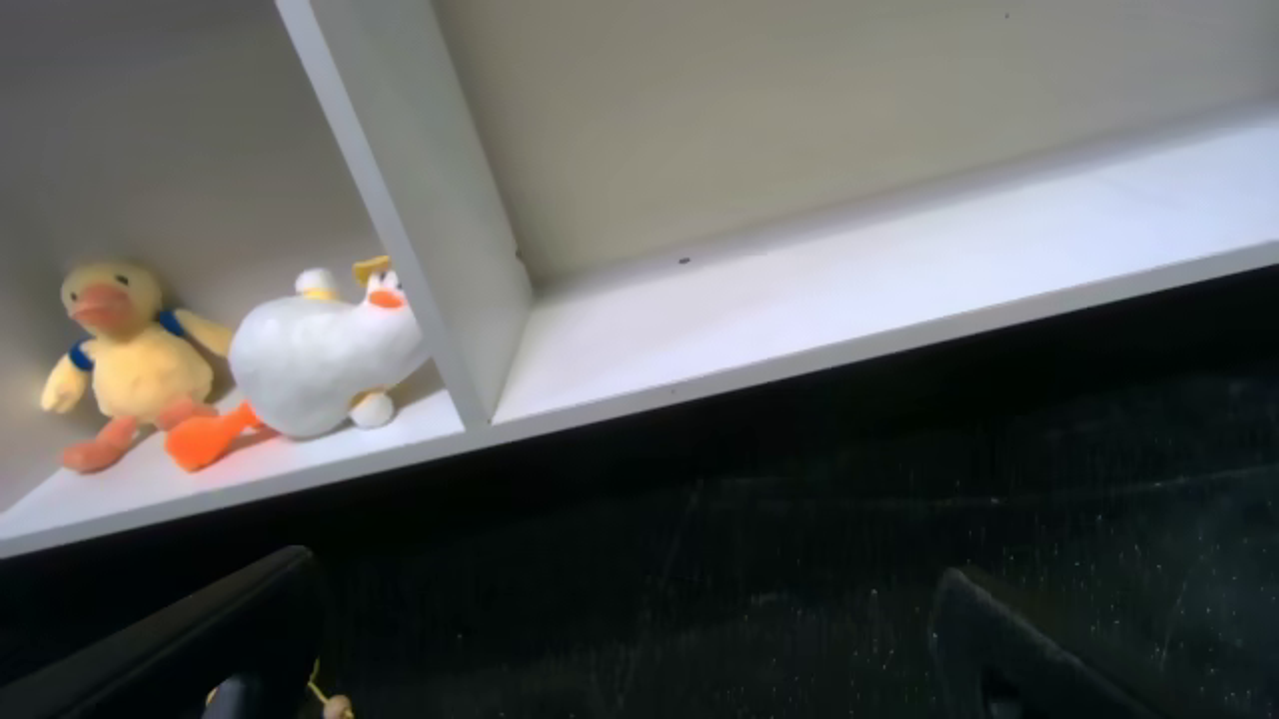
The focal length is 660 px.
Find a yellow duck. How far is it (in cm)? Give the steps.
Location: (148, 370)
Edges: (118, 458), (153, 276)
Size in the image = √((153 - 118)² + (458 - 276)²) = 185 px
True size ≈ 11.9 cm
Depth = focal length × true size / size in the image = 660 × 11.9 / 185 = 42.5 cm
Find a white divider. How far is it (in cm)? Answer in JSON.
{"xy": [370, 40], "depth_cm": 29.2}
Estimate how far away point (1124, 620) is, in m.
0.247
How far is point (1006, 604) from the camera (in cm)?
8.5
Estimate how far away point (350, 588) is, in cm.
38.1
